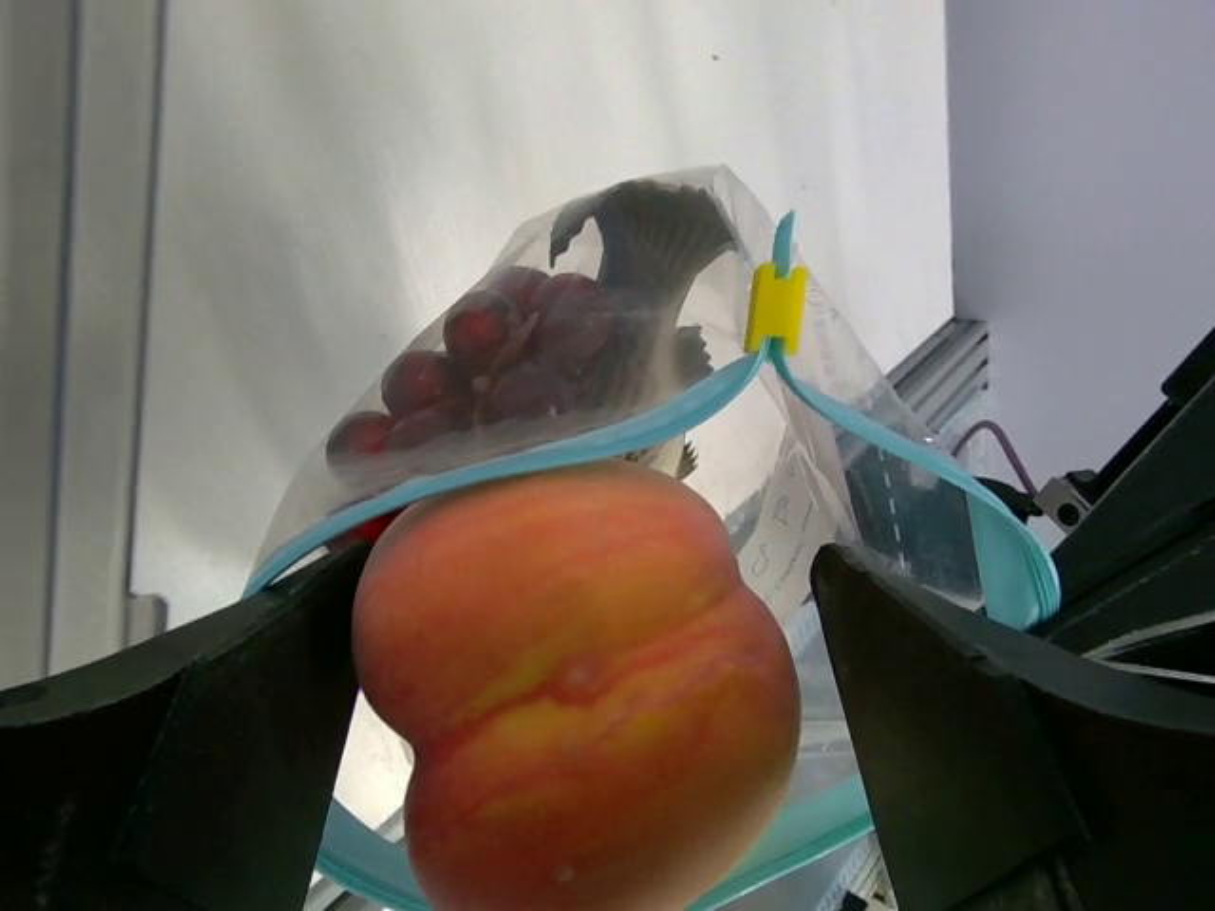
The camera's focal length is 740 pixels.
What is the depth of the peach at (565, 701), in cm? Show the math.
True span ≈ 6.0 cm
Opposite edges: (410, 745), (784, 640)
Span in the image = sqrt((784 - 410)^2 + (745 - 640)^2) = 388 px
Depth = focal length * true span / span in the image = 740 * 6.0 / 388 = 11.4 cm
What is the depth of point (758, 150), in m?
0.47
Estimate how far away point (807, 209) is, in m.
0.52
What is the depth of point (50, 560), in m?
0.24
